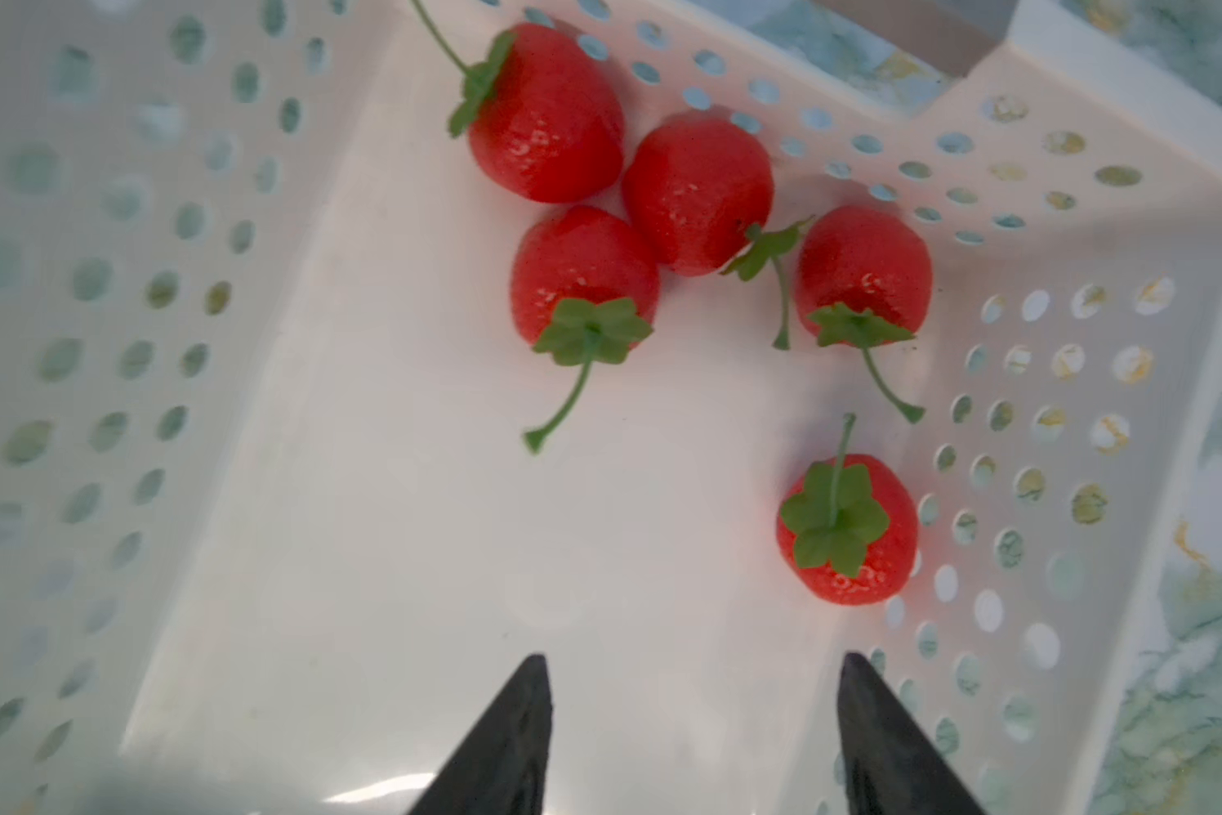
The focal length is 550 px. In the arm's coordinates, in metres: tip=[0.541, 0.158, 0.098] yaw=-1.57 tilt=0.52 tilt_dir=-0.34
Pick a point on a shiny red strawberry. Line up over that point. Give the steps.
Shiny red strawberry: pixel (700, 174)
Going straight down, the gripper lands at: (636, 555)
Error right in the image ≈ 0.012 m
Error up in the image ≈ 0.099 m
Image right, in the arm's axes = (cos(yaw), sin(yaw)) = (cos(-1.57), sin(-1.57)) = (0.001, -1.000)
Image up, in the arm's axes = (-sin(yaw), cos(yaw)) = (1.000, 0.001)
Move = error right × image right + error up × image up = 0.012 × (0.001, -1.000) + 0.099 × (1.000, 0.001) = (0.099, -0.012) m
New position = tip + move = (0.541, 0.158) + (0.099, -0.012) = (0.640, 0.146) m
Length of the move = √(0.099² + (-0.012)²) = 0.100 m
Lined up before moving (within 0.02 m)? 0.100 ≥ 0.02, so no
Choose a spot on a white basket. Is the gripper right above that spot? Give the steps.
White basket: pixel (232, 729)
Going straight down, the gripper lands at: (636, 555)
Error right in the image ≈ -0.112 m
Error up in the image ≈ -0.041 m
Image right, in the arm's axes = (cos(yaw), sin(yaw)) = (cos(-1.57), sin(-1.57)) = (0.001, -1.000)
Image up, in the arm's axes = (-sin(yaw), cos(yaw)) = (1.000, 0.001)
Move = error right × image right + error up × image up = -0.112 × (0.001, -1.000) + (-0.041) × (1.000, 0.001) = (-0.041, 0.112) m
New position = tip + move = (0.541, 0.158) + (-0.041, 0.112) = (0.500, 0.270) m
Length of the move = √((-0.041)² + 0.112²) = 0.119 m
Lined up (within 0.02 m)? 0.119 ≥ 0.02, so no
